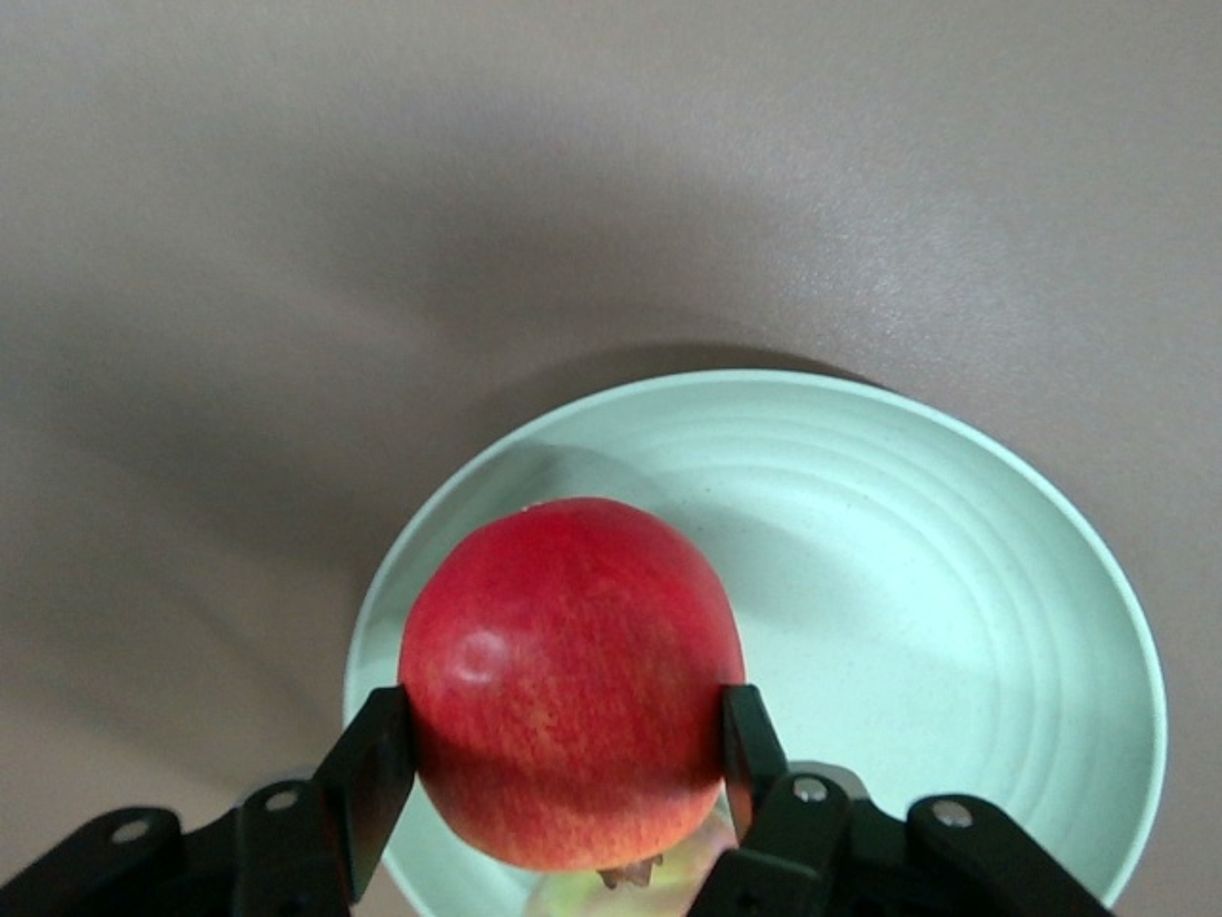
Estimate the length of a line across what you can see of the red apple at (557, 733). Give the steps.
True span ≈ 7.3 cm
Edges: (529, 870), (607, 498)
Apparent span = √((607 - 529)² + (870 - 498)²) = 380 px
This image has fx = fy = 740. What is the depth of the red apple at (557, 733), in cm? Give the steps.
Distance from the camera = focal length · true span / apparent span = 740 · 7.3 / 380 = 14.2 cm
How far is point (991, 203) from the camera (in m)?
0.182
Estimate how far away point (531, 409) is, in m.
0.207
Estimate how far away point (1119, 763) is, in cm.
19.6
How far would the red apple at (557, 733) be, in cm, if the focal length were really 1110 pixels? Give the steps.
Distance from the camera = focal length · true span / apparent span = 1110 · 7.3 / 380 = 21.3 cm
